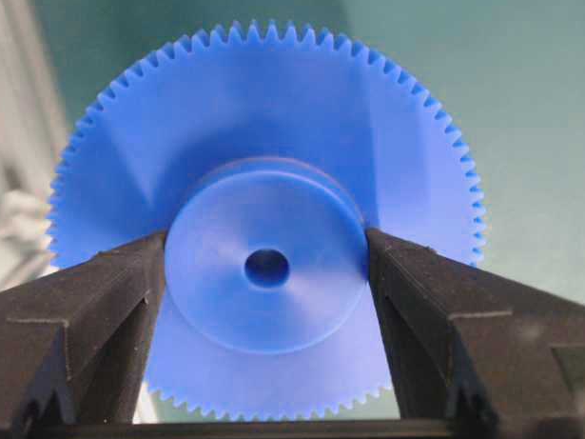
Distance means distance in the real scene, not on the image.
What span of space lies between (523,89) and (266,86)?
12.8 cm

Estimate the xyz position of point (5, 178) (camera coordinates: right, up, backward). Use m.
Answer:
(-0.107, 0.015, -0.223)

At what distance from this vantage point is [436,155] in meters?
0.170

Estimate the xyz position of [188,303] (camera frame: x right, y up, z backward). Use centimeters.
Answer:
(-2.8, -2.2, -16.1)

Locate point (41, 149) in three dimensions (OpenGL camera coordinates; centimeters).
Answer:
(-9.4, 2.6, -22.5)

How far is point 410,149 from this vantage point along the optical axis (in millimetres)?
169

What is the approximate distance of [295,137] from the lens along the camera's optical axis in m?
0.166

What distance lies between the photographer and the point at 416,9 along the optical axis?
230mm

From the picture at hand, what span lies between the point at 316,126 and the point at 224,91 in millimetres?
27

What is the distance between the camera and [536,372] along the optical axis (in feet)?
0.280

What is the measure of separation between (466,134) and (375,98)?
0.317ft

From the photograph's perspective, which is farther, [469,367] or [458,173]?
[458,173]

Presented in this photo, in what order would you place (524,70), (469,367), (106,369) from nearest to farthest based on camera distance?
(469,367)
(106,369)
(524,70)

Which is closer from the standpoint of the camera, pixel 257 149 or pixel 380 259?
pixel 380 259

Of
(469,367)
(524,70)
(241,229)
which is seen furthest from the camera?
(524,70)

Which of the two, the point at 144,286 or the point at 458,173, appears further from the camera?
the point at 458,173

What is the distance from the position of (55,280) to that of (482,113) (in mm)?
184

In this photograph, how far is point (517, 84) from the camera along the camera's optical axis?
240 millimetres

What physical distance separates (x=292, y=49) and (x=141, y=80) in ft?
0.134

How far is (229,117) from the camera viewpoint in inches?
6.43

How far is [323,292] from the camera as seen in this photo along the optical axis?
162mm

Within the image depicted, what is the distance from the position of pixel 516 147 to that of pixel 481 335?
17.6 centimetres

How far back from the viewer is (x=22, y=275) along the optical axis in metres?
0.235
